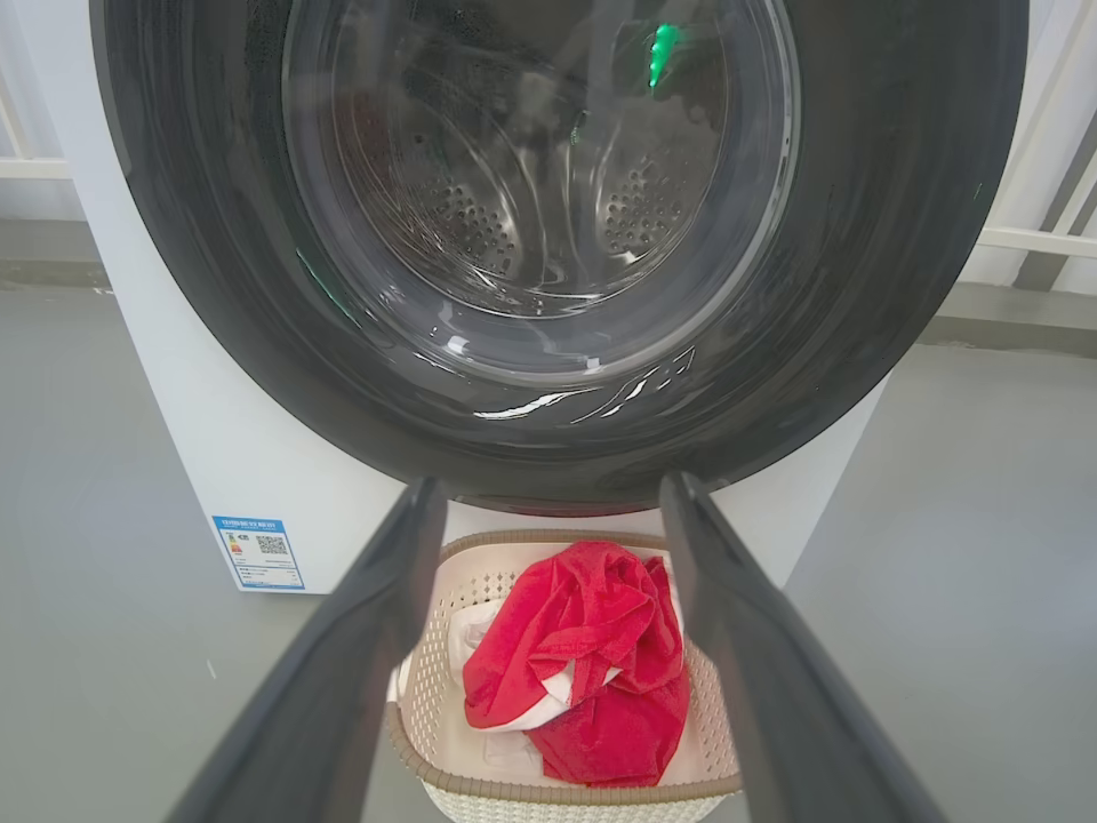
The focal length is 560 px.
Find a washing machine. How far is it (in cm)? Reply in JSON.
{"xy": [534, 247], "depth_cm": 43.4}
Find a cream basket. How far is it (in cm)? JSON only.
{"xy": [483, 561], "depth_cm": 55.6}
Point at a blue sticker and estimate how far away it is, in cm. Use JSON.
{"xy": [255, 538], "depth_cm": 58.8}
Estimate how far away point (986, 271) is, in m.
1.501
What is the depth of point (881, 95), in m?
0.299
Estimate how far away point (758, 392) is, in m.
0.414
